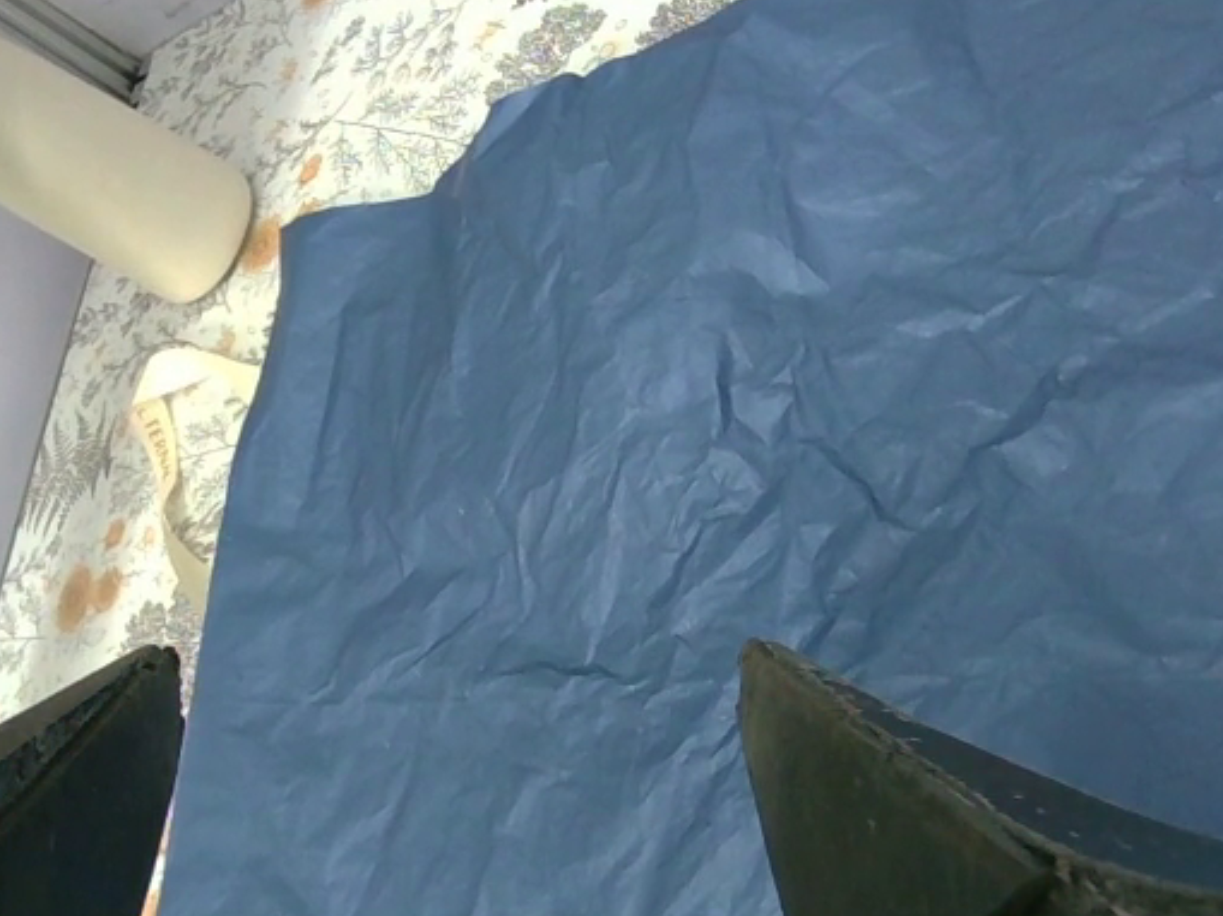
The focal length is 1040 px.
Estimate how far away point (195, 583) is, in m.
0.598
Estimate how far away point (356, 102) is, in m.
0.633
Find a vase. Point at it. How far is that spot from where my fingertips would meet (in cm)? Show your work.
Where the fingertips would meet: pixel (458, 664), depth ≈ 14.9 cm
Vase: pixel (18, 128), depth ≈ 56.4 cm
Ahead = object depth − fingertip depth = 56.4 − 14.9 = 41.5 cm
Right of the fingertips ≈ -24.3 cm
Down from the fingertips ≈ -24.1 cm
Straight-line distance = √(ahead² + right² + down²) = √(41.5² + (-24.3)² + (-24.1)²) = 53.8 cm
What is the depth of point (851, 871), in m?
0.104
